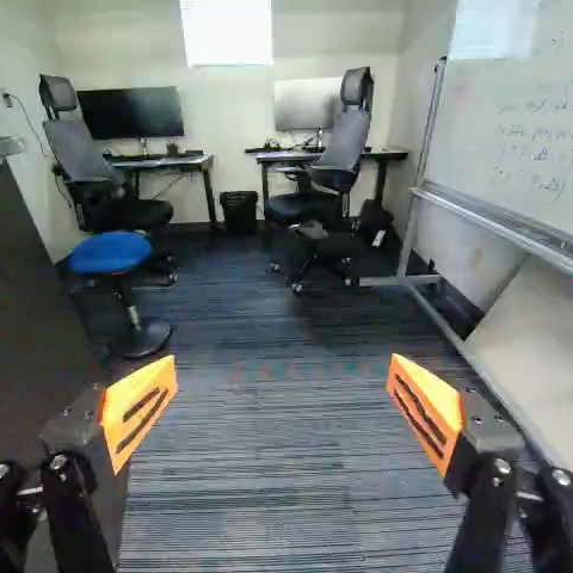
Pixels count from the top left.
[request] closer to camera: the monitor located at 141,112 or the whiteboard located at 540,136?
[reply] the whiteboard
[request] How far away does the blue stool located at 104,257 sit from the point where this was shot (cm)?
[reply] 116.5 centimeters
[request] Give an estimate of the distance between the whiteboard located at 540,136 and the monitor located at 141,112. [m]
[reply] 2.645 meters
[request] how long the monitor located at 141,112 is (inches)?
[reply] 31.1 inches
